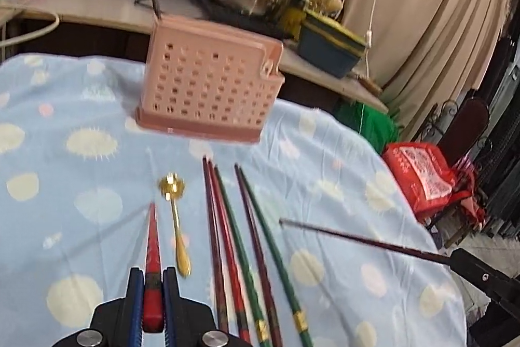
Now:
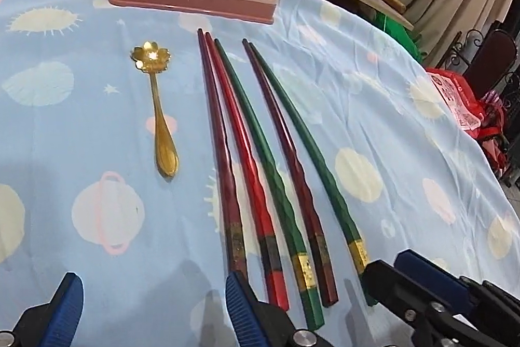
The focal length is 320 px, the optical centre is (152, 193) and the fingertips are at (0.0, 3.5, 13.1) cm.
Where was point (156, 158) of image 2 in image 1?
[177, 263]
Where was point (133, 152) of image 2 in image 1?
[163, 260]
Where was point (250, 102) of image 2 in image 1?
[236, 220]
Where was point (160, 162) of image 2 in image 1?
[179, 266]
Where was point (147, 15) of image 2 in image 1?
[166, 142]
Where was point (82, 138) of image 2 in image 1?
[132, 249]
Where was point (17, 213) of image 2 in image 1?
[97, 295]
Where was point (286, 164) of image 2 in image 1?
[256, 265]
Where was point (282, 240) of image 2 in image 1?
[249, 312]
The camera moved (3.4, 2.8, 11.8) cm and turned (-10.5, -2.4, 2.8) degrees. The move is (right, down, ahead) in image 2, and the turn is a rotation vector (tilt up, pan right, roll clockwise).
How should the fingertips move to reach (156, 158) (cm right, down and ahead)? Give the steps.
In image 1: (177, 263)
Lens distortion: small
Without the rotation = (177, 263) rotated by (10.5, 2.4, -2.8) degrees = (192, 202)
Shift in y = 202 - 158 = 44 px
Pixels from centre = 202 - 193 = 9 px
Depth = (focal length · move down - pixels from centre · move ahead) / shift = (320 · 2.8 - 9 · 11.8) / 44 = (896 - 106.2) / 44 = 789.8 / 44 = 17.9 cm
Right of the camera = (x - centre x) · depth / focal length = (156 - 152) · 17.9 / 320 = 0.2 cm
Down from the camera = (y - centre y) · depth / focal length = (158 - 193) · 17.9 / 320 = -2.0 cm
Offset = (right, down, depth) - fingertips = (0.2, -2.0, 17.9) - (0.0, 3.5, 13.1) = (0.2, -5.5, 4.8) cm
Would the fingertips close on that exact spot? no
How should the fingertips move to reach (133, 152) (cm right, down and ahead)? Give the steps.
In image 1: (163, 260)
Lens distortion: small
Without the rotation = (163, 260) rotated by (10.5, 2.4, -2.8) degrees = (178, 200)
Shift in y = 200 - 152 = 48 px
Pixels from centre = 200 - 193 = 7 px
Depth = (focal length · move down - pixels from centre · move ahead) / shift = (320 · 2.8 - 7 · 11.8) / 48 = (896 - 82.6) / 48 = 813.4 / 48 = 16.9 cm
Right of the camera = (x - centre x) · depth / focal length = (133 - 152) · 16.9 / 320 = -1.0 cm
Down from the camera = (y - centre y) · depth / focal length = (152 - 193) · 16.9 / 320 = -2.2 cm
Offset = (right, down, depth) - fingertips = (-1.0, -2.2, 16.9) - (0.0, 3.5, 13.1) = (-1.0, -5.7, 3.8) cm
Would the fingertips close on that exact spot? no
